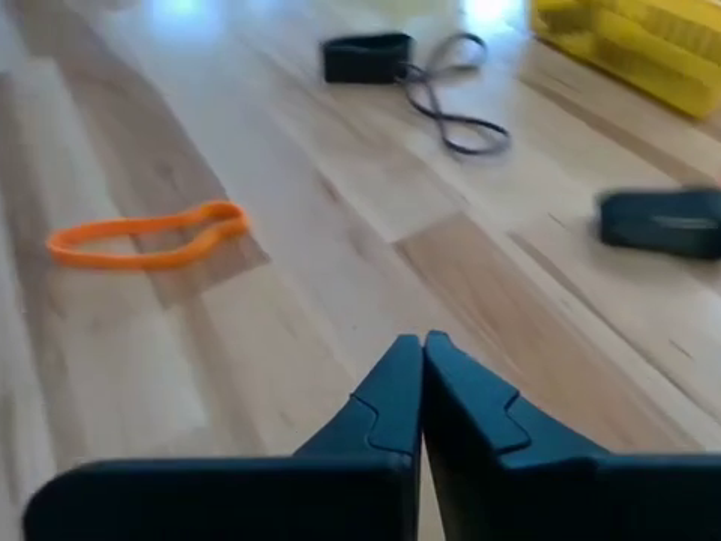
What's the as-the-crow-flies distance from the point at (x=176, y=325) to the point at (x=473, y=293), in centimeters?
Approximately 10.9 centimeters.
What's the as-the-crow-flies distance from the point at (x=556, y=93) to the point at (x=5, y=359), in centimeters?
Approximately 28.2 centimeters.
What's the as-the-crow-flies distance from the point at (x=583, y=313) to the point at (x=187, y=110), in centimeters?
Approximately 22.3 centimeters.
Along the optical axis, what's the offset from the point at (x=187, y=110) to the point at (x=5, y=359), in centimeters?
Looks like -9.7 centimeters.
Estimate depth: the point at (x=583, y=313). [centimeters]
It's roughly 17.5 centimeters from the lens.
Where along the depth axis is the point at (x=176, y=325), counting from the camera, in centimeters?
Looks like 17.7 centimeters.
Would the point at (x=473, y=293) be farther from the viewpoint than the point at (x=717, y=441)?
Yes
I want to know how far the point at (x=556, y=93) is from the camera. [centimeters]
It's about 26.8 centimeters away.
